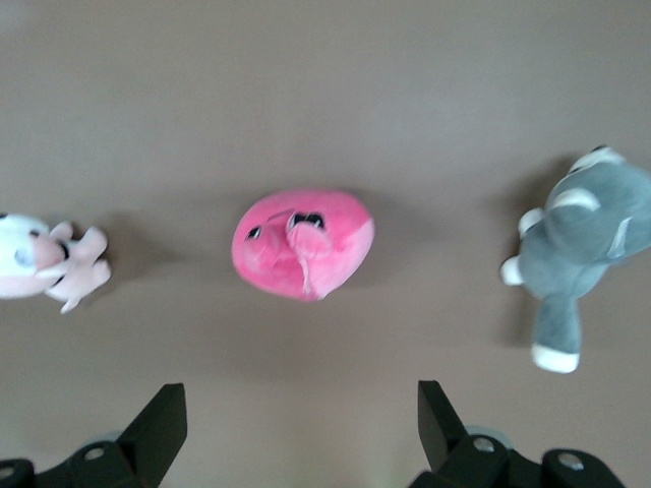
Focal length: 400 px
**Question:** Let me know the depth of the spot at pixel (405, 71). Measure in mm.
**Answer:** 538 mm

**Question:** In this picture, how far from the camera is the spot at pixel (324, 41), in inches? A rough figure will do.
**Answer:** 21 in

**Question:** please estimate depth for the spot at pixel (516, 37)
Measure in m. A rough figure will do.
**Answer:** 0.51 m

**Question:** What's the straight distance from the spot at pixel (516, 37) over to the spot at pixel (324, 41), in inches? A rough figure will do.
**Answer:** 10 in

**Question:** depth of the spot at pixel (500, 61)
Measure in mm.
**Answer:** 521 mm

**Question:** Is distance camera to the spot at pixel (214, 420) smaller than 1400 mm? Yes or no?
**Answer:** yes

